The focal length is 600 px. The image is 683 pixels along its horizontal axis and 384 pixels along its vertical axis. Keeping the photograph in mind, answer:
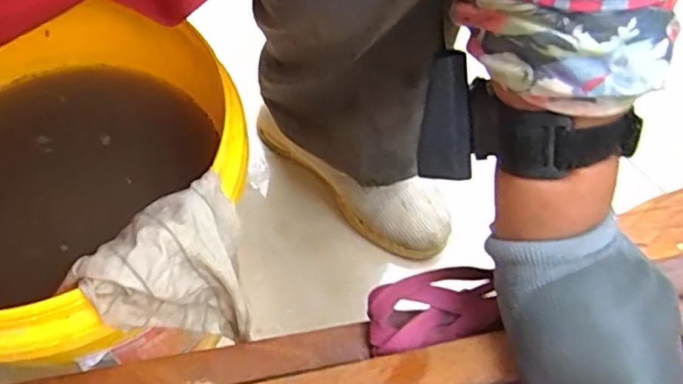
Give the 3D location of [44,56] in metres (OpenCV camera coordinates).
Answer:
(-0.241, -0.109, 0.463)

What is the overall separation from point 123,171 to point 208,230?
0.461 feet

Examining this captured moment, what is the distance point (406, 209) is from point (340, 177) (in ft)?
0.23

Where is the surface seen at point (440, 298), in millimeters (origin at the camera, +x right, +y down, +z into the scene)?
(60, 65, 380)

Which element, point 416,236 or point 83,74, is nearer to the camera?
point 83,74

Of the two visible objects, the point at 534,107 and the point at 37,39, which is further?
the point at 37,39

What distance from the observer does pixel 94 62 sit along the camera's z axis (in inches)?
18.87

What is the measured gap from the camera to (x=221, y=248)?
0.34 meters

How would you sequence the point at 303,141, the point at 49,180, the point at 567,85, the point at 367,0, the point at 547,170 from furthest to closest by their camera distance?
the point at 303,141, the point at 49,180, the point at 367,0, the point at 547,170, the point at 567,85

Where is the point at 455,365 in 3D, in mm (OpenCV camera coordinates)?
(64, 98, 354)

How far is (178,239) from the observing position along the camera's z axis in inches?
12.49

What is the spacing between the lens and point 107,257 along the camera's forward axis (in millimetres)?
304

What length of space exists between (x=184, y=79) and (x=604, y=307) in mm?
332

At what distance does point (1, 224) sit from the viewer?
406mm

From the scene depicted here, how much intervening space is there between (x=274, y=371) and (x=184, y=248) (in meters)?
0.11

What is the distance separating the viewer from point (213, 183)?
339mm

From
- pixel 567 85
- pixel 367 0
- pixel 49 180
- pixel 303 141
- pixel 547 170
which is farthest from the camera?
pixel 303 141

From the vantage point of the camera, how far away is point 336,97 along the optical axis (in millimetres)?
509

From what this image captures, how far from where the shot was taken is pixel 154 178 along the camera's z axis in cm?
43.5

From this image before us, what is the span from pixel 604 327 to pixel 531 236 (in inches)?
2.18

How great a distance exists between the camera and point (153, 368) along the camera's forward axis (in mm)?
379

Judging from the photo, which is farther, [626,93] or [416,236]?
[416,236]

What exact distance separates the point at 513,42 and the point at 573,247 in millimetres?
107
